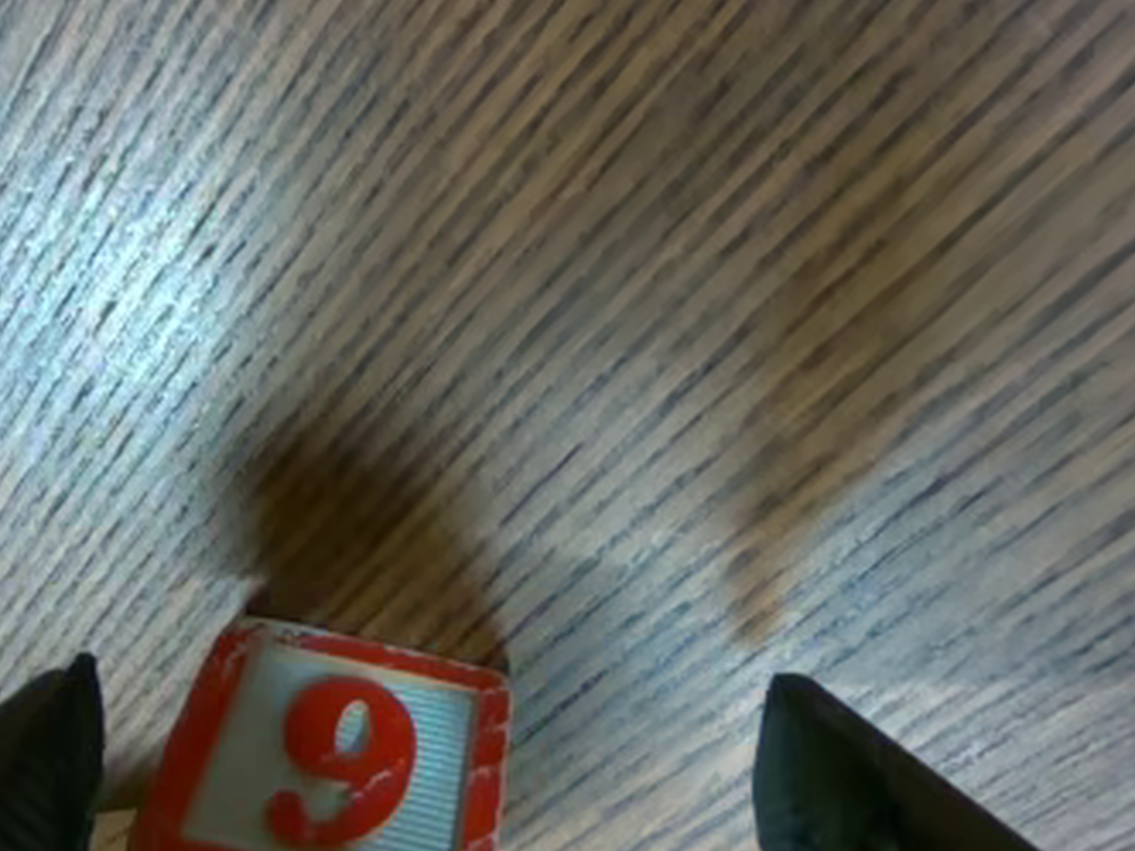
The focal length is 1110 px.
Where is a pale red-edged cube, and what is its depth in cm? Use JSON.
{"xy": [319, 815], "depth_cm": 9.1}
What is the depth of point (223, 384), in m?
0.100
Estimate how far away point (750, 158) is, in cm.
8.3
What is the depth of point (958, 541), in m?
0.094
